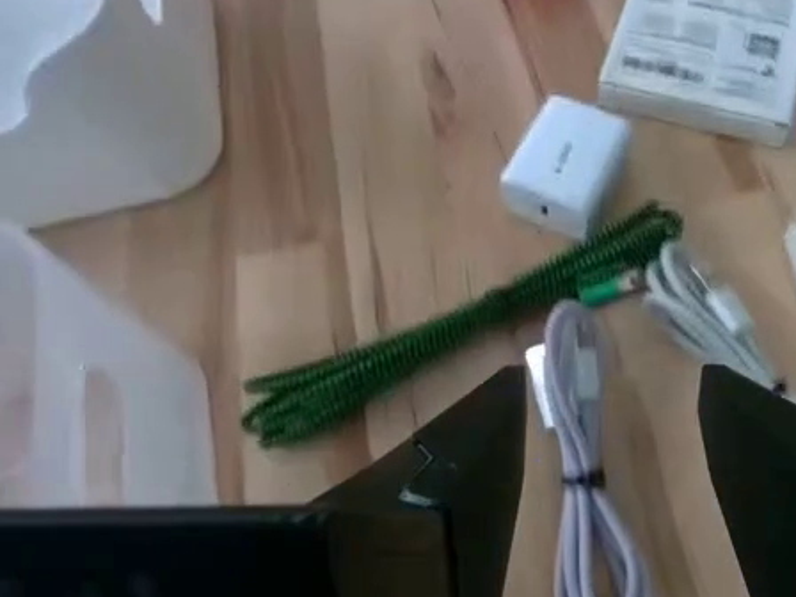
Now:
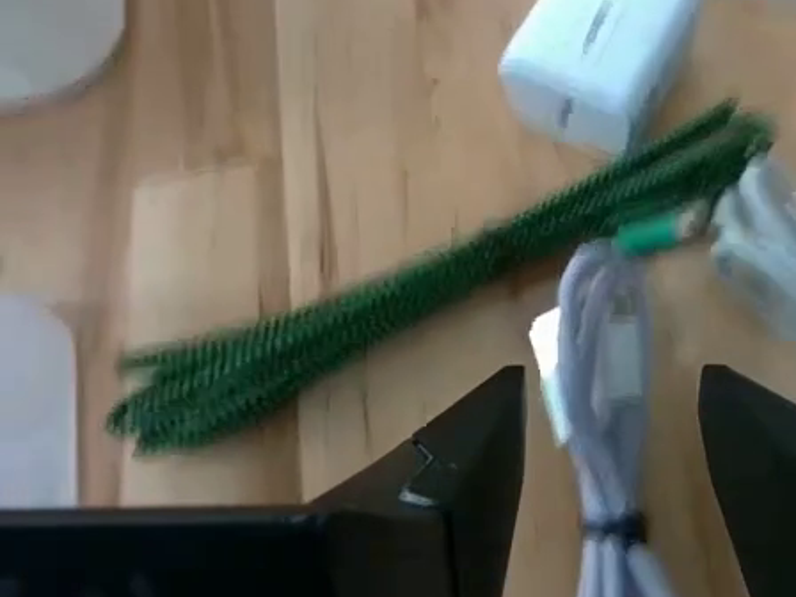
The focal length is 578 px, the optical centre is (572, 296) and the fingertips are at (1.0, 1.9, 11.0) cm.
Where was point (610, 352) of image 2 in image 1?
[578, 370]
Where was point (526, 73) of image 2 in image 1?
[518, 187]
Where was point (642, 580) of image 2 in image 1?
[601, 510]
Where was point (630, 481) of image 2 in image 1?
[593, 449]
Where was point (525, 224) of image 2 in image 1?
[520, 285]
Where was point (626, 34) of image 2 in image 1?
[583, 160]
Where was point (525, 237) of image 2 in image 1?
[520, 293]
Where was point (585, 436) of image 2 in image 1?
[566, 423]
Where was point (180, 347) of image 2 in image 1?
[288, 371]
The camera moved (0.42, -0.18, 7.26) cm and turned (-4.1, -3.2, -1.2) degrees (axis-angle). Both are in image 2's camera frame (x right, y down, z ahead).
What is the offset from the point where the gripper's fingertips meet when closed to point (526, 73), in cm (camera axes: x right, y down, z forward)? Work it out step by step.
Same point in image 1: (518, 187)
Lens distortion: small
With the camera's turn undone = (518, 187) rotated by (4.1, 3.2, 1.2) degrees = (553, 143)
Disparity in y = 143 - 73 = 70 px
Pixels from centre = 143 - 296 = -153 px
Depth = (focal length * move down - pixels from centre * move ahead) / disparity = (578 * (-0.18) - (-153) * 7.26) / 70 = (-104.04 - (-1110.78)) / 70 = 1006.74 / 70 = 14.4 cm
Right of the camera = (x - centre x) * depth / focal length = (526 - 572) * 14.4 / 578 = -1.1 cm
Down from the camera = (y - centre y) * depth / focal length = (73 - 296) * 14.4 / 578 = -5.6 cm
From the fingertips = (right, down, depth) - fingertips = (-1.1, -5.6, 14.4) - (1.0, 1.9, 11.0) = (-2.1, -7.5, 3.4) cm
Between the fingers? no
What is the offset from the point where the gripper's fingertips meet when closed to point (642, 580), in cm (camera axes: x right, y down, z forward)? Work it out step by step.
Same point in image 1: (601, 510)
Lens distortion: small
With the camera's turn undone = (601, 510) rotated by (4.1, 3.2, 1.2) degrees = (628, 466)
Disparity in y = 466 - 580 = -114 px
Pixels from centre = 466 - 296 = 170 px
Depth = (focal length * move down - pixels from centre * move ahead) / disparity = (578 * (-0.18) - 170 * 7.26) / (-114) = (-104.04 - 1234.2) / (-114) = -1338.24 / (-114) = 11.7 cm
Right of the camera = (x - centre x) * depth / focal length = (642 - 572) * 11.7 / 578 = 1.4 cm
Down from the camera = (y - centre y) * depth / focal length = (580 - 296) * 11.7 / 578 = 5.7 cm
From the fingertips = (right, down, depth) - fingertips = (1.4, 5.7, 11.7) - (1.0, 1.9, 11.0) = (0.4, 3.8, 0.7) cm
Between the fingers? no
